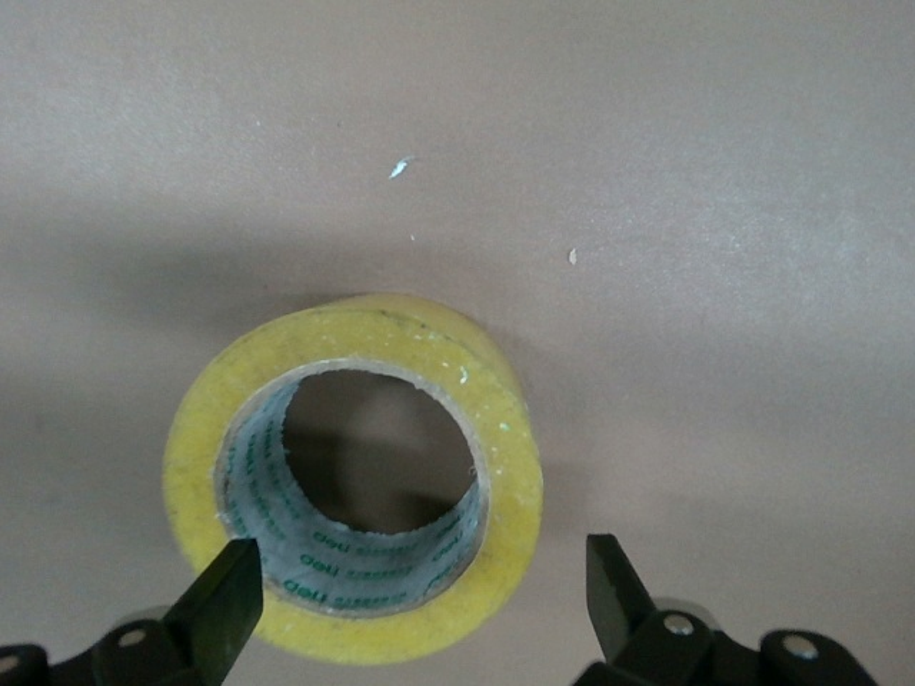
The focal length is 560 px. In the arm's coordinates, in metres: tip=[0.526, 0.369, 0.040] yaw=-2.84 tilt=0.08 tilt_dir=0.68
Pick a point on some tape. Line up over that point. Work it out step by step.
Tape: at (350, 596)
Where the gripper would land: (437, 495)
Offset right in the picture ≈ -0.023 m
Offset up in the picture ≈ -0.018 m
Picture right, in the arm's axes = (cos(yaw), sin(yaw)) = (cos(-2.84), sin(-2.84)) = (-0.955, -0.297)
Picture up, in the arm's axes = (-sin(yaw), cos(yaw)) = (0.297, -0.955)
Move = offset right × picture right + offset up × picture up = -0.023 × (-0.955, -0.297) + (-0.018) × (0.297, -0.955) = (0.017, 0.024) m
New position = tip + move = (0.526, 0.369) + (0.017, 0.024) = (0.543, 0.393) m
Length of the move = √(0.017² + 0.024²) = 0.029 m
Lined up before moving (within 0.02 m)? 0.029 ≥ 0.02, so no
